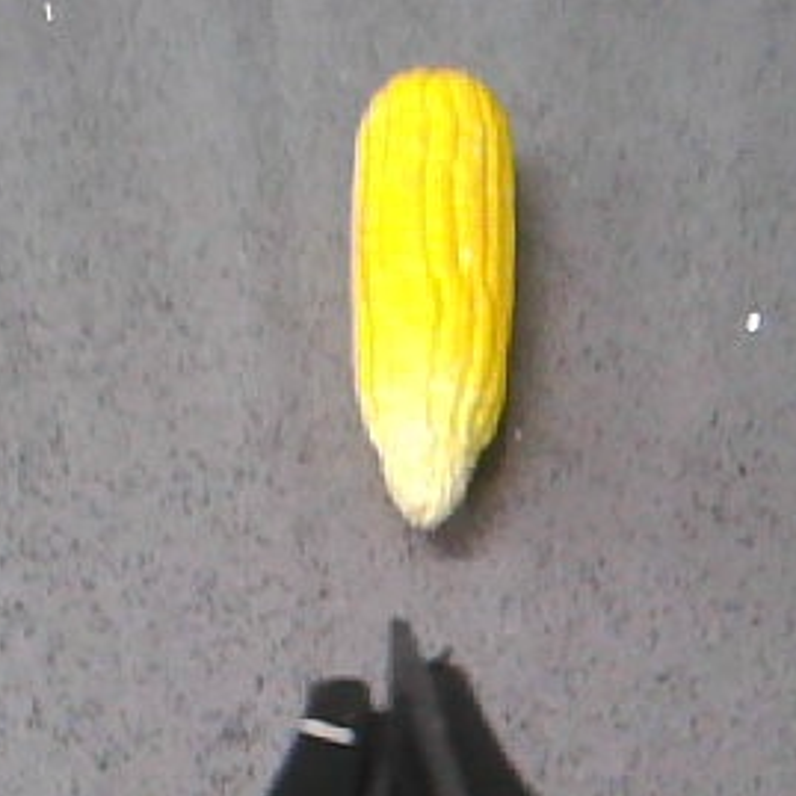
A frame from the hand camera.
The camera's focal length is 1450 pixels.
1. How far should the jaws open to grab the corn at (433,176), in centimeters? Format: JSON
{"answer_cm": 4.5}
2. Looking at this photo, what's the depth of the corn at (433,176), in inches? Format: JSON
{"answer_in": 17.0}
